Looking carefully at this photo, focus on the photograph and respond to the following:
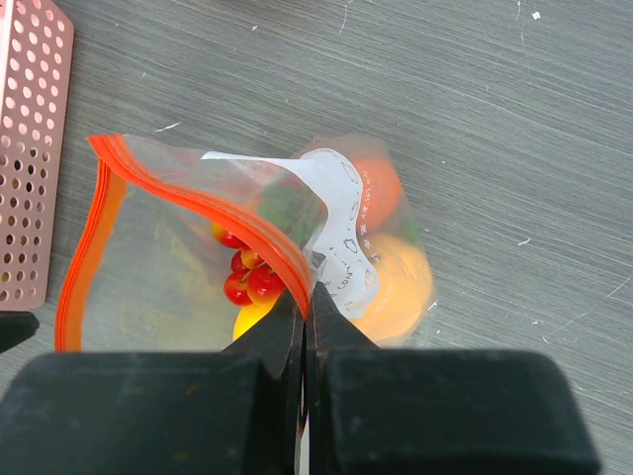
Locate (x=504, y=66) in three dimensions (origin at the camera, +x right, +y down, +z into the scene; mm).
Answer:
(179, -162, 355)

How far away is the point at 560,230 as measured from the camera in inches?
13.68

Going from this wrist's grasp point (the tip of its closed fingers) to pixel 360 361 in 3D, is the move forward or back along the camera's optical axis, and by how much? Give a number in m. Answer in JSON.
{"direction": "back", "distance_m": 0.115}

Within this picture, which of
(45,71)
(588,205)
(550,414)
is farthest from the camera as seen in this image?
(588,205)

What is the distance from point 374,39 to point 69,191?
0.318m

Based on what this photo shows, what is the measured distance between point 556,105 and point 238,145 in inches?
11.57

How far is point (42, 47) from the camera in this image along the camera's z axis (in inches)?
12.55

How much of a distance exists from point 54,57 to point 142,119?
86 millimetres

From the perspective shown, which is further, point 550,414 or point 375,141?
point 375,141

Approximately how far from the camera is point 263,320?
10.2 centimetres

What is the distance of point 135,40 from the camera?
36.5cm

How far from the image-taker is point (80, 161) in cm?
36.1

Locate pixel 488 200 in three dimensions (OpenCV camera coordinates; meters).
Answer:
(0.160, -0.038, 0.350)

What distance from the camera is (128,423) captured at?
3.1 centimetres

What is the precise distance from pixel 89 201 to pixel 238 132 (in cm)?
15.3

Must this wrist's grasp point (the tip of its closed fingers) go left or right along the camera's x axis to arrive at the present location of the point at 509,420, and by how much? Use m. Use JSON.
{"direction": "right", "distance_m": 0.018}

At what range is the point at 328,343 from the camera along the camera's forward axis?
8.6cm

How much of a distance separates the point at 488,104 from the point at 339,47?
14.6 centimetres

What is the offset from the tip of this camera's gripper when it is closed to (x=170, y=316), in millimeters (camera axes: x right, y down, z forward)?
(-125, 49, 201)

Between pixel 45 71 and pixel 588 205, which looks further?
pixel 588 205

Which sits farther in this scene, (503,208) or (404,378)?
(503,208)

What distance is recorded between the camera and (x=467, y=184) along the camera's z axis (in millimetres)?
351

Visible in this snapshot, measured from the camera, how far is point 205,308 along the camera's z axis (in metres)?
0.349

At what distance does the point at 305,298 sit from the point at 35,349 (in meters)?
0.354

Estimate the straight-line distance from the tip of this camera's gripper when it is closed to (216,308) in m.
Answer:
0.220

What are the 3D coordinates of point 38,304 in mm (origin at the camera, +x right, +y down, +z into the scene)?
(-245, 56, 344)

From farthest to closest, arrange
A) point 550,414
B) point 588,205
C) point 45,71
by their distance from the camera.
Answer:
point 588,205 > point 45,71 > point 550,414
